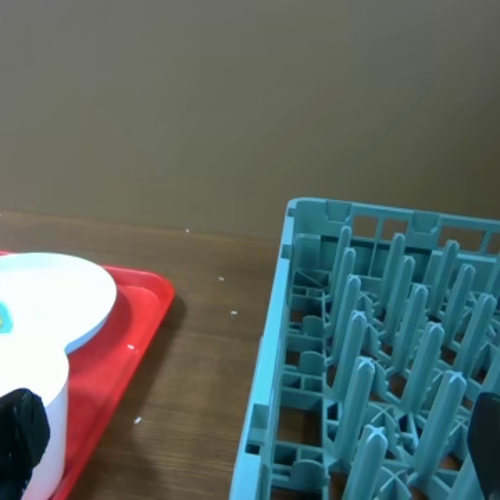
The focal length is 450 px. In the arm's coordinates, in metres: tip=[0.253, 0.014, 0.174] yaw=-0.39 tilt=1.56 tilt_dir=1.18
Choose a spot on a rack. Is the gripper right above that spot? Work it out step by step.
Rack: at (481, 320)
Spot straight below the gripper: below the image
Gap right in the image: about 0.190 m
Gap up in the image: about 0.229 m
Image right, in the arm's axes = (cos(yaw), sin(yaw)) = (cos(-0.39), sin(-0.39)) = (0.925, -0.380)
Image up, in the arm's axes = (-sin(yaw), cos(yaw)) = (0.380, 0.925)
Move = gap right * image right + gap up * image up = 0.190 * (0.925, -0.380) + 0.229 * (0.380, 0.925) = (0.263, 0.140) m
Target = tip + move = (0.253, 0.014) + (0.263, 0.140) = (0.516, 0.154) m
Distance to move = sqrt(0.263^2 + 0.140^2) = 0.298 m
Lined up (within 0.02 m)? 0.298 >= 0.02, so no
